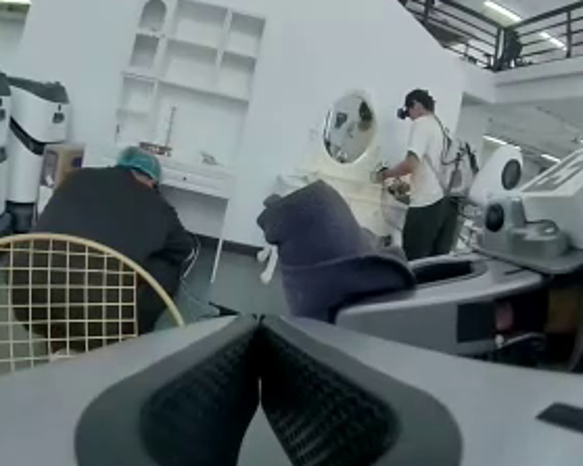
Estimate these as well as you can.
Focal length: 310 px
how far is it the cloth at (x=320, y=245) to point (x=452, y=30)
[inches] Around 215.3 inches, point to point.
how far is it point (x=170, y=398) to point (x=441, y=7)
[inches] Around 225.1 inches, point to point.
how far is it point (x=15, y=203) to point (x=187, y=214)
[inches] Around 48.8 inches, point to point.
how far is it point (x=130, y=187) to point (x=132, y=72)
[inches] Around 54.8 inches, point to point.
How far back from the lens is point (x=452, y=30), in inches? It's about 156.4 inches away.
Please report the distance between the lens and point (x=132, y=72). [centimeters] Around 191.9 centimeters.
